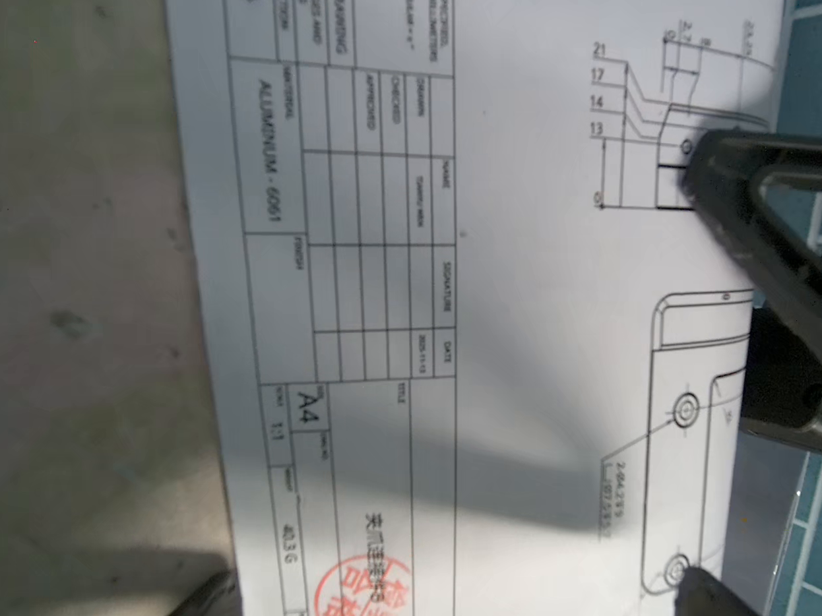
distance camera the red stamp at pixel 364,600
10.1 cm
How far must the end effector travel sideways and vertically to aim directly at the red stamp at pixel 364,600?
Left by 2.0 cm / down by 0.9 cm
